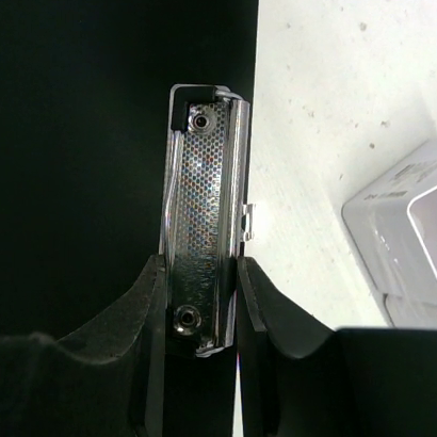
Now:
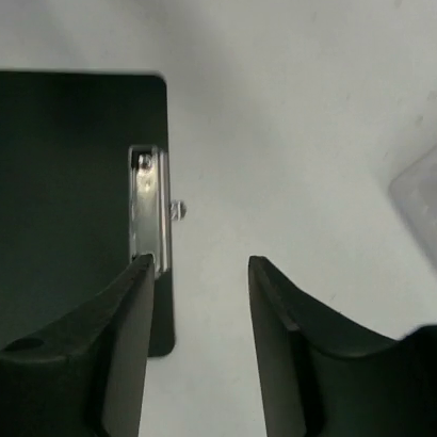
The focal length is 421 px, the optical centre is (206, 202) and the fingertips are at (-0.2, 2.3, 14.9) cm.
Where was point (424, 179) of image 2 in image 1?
[382, 205]
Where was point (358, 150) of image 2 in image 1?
[318, 168]
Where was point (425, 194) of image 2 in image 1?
[380, 220]
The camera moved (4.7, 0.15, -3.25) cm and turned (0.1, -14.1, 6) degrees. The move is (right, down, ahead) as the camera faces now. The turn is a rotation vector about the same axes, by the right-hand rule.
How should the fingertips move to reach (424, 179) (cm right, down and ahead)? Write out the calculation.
Same point in image 1: (382, 205)
Lens distortion: small
With the camera's turn undone = (382, 205) rotated by (-0.1, 14.1, -6) degrees = (520, 179)
Shift in x = 520 − 424 = 96 px
Pixels from centre = 520 − 206 = 314 px
Depth = (focal length × move right − pixels from centre × move ahead) / shift = (421 × 4.7 − 314 × (-3.25)) / 96 = (1978.7 − (-1020.5)) / 96 = 2999.2 / 96 = 31.2 cm
Right of the camera = (x − centre x) × depth / focal length = (424 − 206) × 31.2 / 421 = 16.2 cm
Down from the camera = (y − centre y) × depth / focal length = (179 − 202) × 31.2 / 421 = -1.7 cm
From the fingertips = (right, down, depth) − fingertips = (16.2, -1.7, 31.2) − (-0.2, 2.3, 14.9) = (16.4, -4.0, 16.3) cm
Would the fingertips close on that exact spot? no
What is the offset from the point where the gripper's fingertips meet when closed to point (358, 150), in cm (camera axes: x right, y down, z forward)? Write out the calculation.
Same point in image 1: (318, 168)
Lens distortion: small
With the camera's turn undone = (318, 168) rotated by (-0.1, 14.1, -6) degrees = (434, 147)
Shift in x = 434 − 358 = 76 px
Pixels from centre = 434 − 206 = 228 px
Depth = (focal length × move right − pixels from centre × move ahead) / shift = (421 × 4.7 − 228 × (-3.25)) / 76 = (1978.7 − (-741)) / 76 = 2719.7 / 76 = 35.8 cm
Right of the camera = (x − centre x) × depth / focal length = (358 − 206) × 35.8 / 421 = 12.9 cm
Down from the camera = (y − centre y) × depth / focal length = (150 − 202) × 35.8 / 421 = -4.4 cm
From the fingertips = (right, down, depth) − fingertips = (12.9, -4.4, 35.8) − (-0.2, 2.3, 14.9) = (13.1, -6.7, 20.9) cm
Would the fingertips close on that exact spot? no
